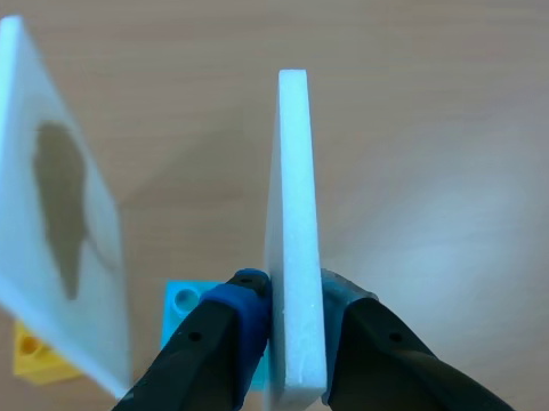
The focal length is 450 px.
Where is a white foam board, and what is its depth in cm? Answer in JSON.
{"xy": [39, 247], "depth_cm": 11.5}
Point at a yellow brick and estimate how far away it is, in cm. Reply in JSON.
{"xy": [35, 362], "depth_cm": 16.6}
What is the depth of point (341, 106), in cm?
24.1
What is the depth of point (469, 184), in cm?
21.8
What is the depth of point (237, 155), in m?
0.227
